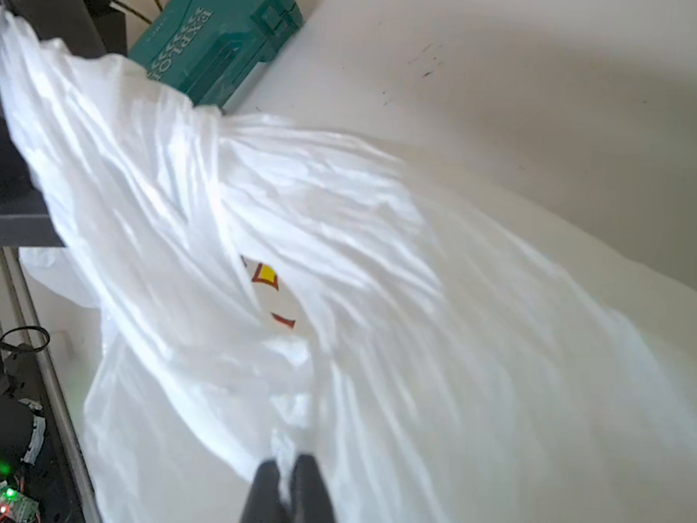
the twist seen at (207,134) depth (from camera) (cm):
10.3
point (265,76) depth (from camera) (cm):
55.7
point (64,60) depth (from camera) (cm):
10.2
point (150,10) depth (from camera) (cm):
64.4
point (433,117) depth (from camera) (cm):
43.9
